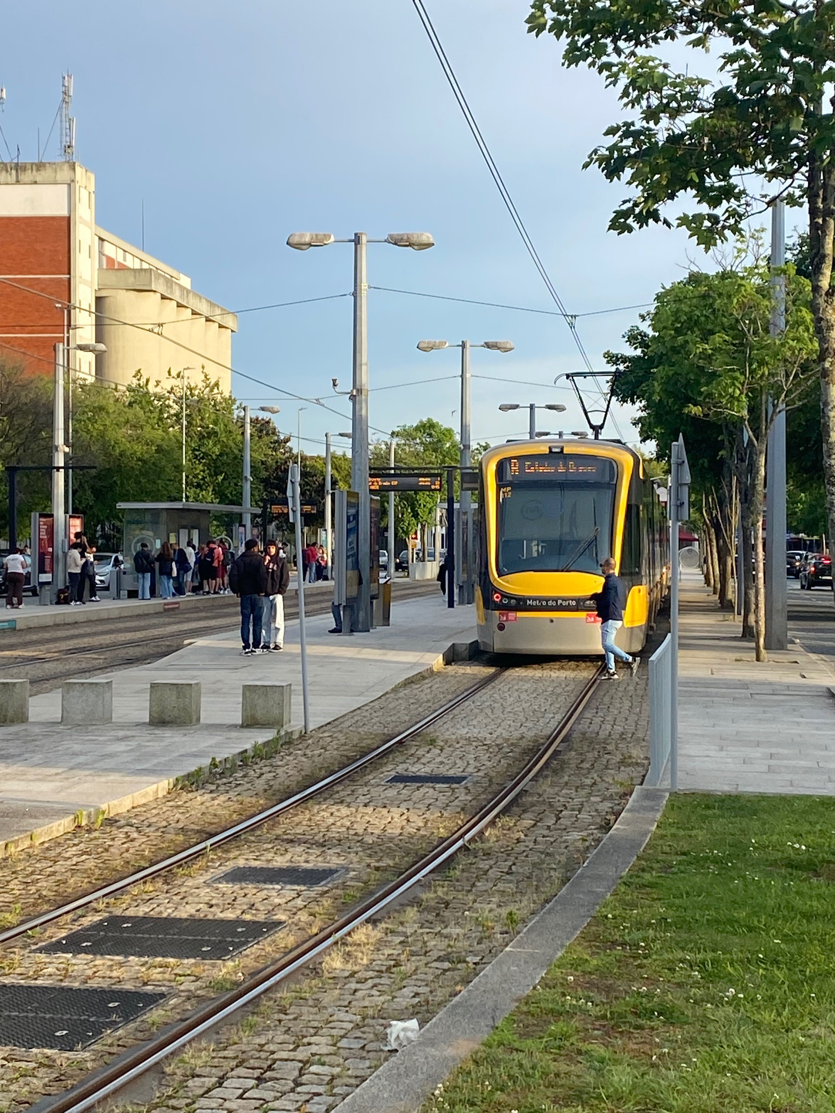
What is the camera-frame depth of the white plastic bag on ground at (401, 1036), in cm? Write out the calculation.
Edges: (385, 1032), (419, 1032)
True size across the line of sight ≈ 12.4 cm
Apparent size = 419 - 385 = 34 px
Focal length ≈ 1490 px
Depth = focal length × true size / apparent size = 1490 × 12.4 / 34 = 543.4 cm
